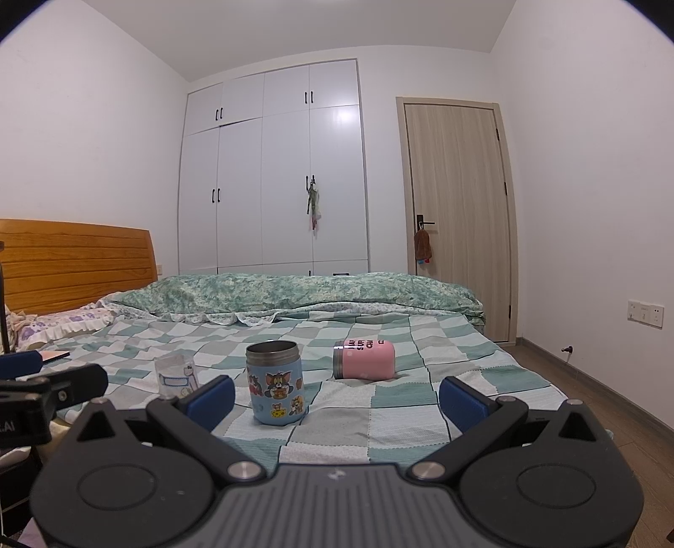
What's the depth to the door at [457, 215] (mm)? 2245 mm from the camera.
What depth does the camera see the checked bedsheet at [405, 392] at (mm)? Estimated at 488 mm.
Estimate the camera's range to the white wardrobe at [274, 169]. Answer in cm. About 239.3 cm.
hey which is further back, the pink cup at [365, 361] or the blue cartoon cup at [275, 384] It's the pink cup.
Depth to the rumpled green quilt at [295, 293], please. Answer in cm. Close to 127.7 cm.
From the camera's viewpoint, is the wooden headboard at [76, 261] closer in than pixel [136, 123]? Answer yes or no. Yes.
